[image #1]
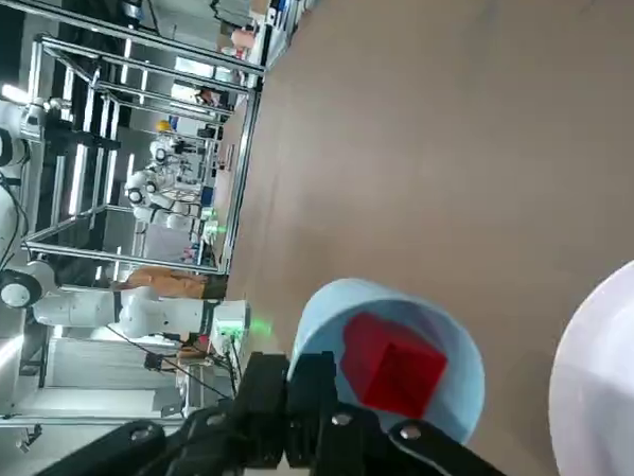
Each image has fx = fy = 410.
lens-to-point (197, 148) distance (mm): 5080
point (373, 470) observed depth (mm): 94
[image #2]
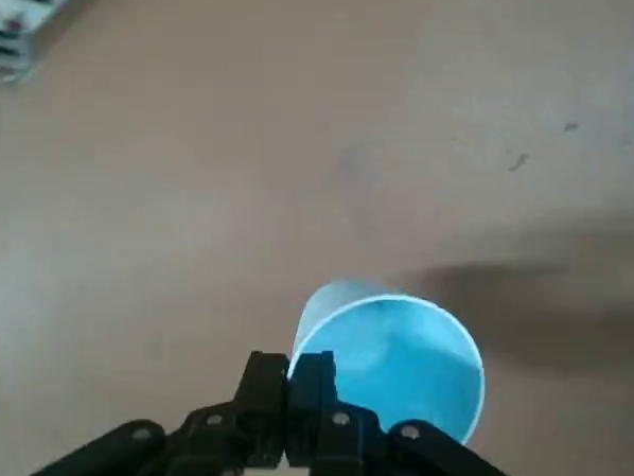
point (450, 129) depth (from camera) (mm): 288
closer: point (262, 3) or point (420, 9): point (420, 9)
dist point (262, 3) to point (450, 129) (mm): 199
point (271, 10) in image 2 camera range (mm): 349
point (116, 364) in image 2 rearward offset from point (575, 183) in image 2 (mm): 317
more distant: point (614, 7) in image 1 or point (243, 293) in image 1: point (243, 293) in image 1
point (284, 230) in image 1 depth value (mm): 1073
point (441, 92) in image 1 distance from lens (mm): 443
